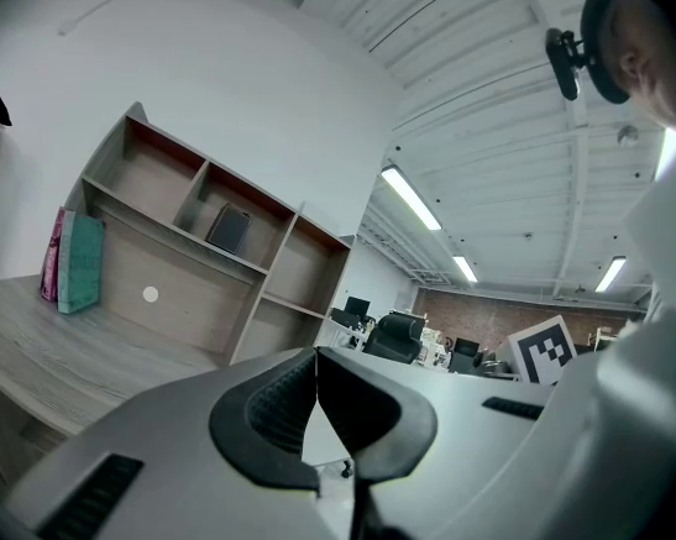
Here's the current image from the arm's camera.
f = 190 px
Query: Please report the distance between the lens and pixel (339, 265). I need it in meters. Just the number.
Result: 0.72
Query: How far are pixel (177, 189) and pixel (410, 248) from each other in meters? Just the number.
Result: 4.17
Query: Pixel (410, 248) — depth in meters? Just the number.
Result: 4.02
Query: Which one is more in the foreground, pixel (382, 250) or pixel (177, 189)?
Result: pixel (177, 189)
